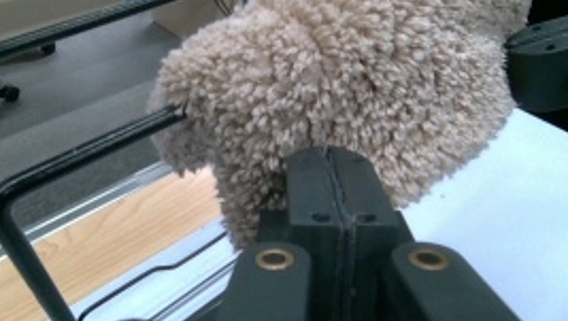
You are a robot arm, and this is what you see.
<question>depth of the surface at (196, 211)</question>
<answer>~448 millimeters.</answer>
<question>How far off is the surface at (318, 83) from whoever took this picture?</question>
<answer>~118 millimeters.</answer>
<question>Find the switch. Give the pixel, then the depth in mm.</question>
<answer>Not found.</answer>
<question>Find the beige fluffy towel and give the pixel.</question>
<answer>(358, 64)</answer>
